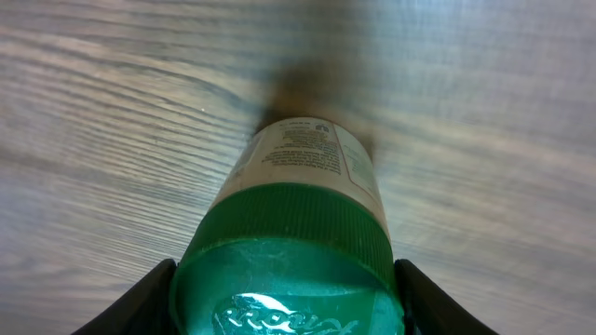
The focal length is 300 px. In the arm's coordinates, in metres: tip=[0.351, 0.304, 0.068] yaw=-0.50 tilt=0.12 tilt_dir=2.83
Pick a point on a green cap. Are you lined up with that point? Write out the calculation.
Green cap: at (284, 273)
Spot straight below the gripper: (294, 276)
Offset right in the picture ~ 0.000 m
Offset up in the picture ~ 0.019 m
Picture right, in the arm's axes = (cos(yaw), sin(yaw)) = (cos(-0.50), sin(-0.50)) = (0.878, -0.479)
Picture up, in the arm's axes = (-sin(yaw), cos(yaw)) = (0.479, 0.878)
Move = offset right * picture right + offset up * picture up = 0.000 * (0.878, -0.479) + 0.019 * (0.479, 0.878) = (0.009, 0.017) m
Target = tip + move = (0.351, 0.304) + (0.009, 0.017) = (0.360, 0.321) m
Distance to move = sqrt(0.009**2 + 0.017**2) = 0.019 m
Lined up (within 0.02 m)? 0.019 < 0.02, so yes
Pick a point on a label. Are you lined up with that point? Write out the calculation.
Label: at (304, 152)
Spot straight below the gripper: (294, 276)
Offset right in the picture ~ 0.000 m
Offset up in the picture ~ 0.033 m
Picture right, in the arm's axes = (cos(yaw), sin(yaw)) = (cos(-0.50), sin(-0.50)) = (0.878, -0.479)
Picture up, in the arm's axes = (-sin(yaw), cos(yaw)) = (0.479, 0.878)
Move = offset right * picture right + offset up * picture up = 0.000 * (0.878, -0.479) + 0.033 * (0.479, 0.878) = (0.016, 0.029) m
Target = tip + move = (0.351, 0.304) + (0.016, 0.029) = (0.367, 0.333) m
Distance to move = sqrt(0.016**2 + 0.029**2) = 0.033 m
Lined up (within 0.02 m)? 0.033 >= 0.02, so no
